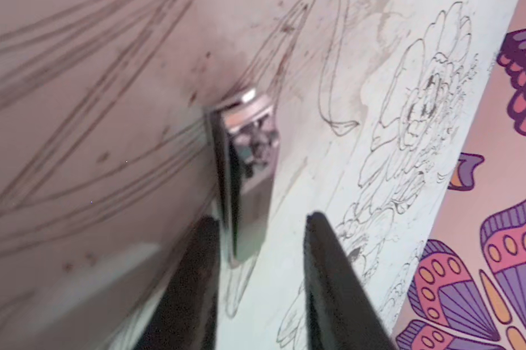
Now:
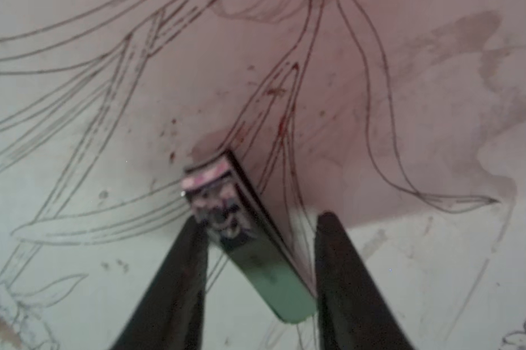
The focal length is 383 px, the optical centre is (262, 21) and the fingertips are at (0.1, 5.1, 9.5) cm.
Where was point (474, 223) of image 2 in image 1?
[346, 143]
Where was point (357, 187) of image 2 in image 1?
[305, 120]
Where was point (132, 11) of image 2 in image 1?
out of view
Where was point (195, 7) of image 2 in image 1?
out of view
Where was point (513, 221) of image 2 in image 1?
[360, 138]
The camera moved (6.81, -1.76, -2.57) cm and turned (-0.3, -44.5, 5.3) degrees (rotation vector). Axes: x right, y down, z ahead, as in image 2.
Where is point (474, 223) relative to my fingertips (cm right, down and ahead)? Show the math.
Same point in image 1: (346, 143)
Lens distortion: small
Without the rotation = (346, 143) rotated by (0.3, 44.5, -5.3) degrees = (876, 202)
Parallax in x = 876 - 474 = 402 px
Pixels from centre = 876 - 262 = 614 px
Depth = (focal length × move right - pixels from centre × move ahead) / parallax = (383 × 6.81 - 614 × (-2.57)) / 402 = (2608.23 - (-1577.98)) / 402 = 4186.21 / 402 = 10.4 cm
Right of the camera ≈ 5.8 cm
Down from the camera ≈ 5.2 cm
From the fingertips = (right, down, depth) - fingertips = (5.8, 5.2, 10.4) - (0.1, 5.1, 9.5) = (5.7, 0.1, 0.9) cm
If I closed now, would that point be between the fingertips? no
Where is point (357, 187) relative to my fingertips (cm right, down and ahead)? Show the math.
Same point in image 1: (305, 120)
Lens distortion: small
Without the rotation = (305, 120) rotated by (0.3, 44.5, -5.3) degrees = (751, 149)
Parallax in x = 751 - 357 = 394 px
Pixels from centre = 751 - 262 = 489 px
Depth = (focal length × move right - pixels from centre × move ahead) / parallax = (383 × 6.81 - 489 × (-2.57)) / 394 = (2608.23 - (-1256.73)) / 394 = 3864.96 / 394 = 9.8 cm
Right of the camera ≈ 2.5 cm
Down from the camera ≈ 4.0 cm
From the fingertips = (right, down, depth) - fingertips = (2.5, 4.0, 9.8) - (0.1, 5.1, 9.5) = (2.4, -1.1, 0.3) cm
If I closed now, would that point be between the fingertips? maybe
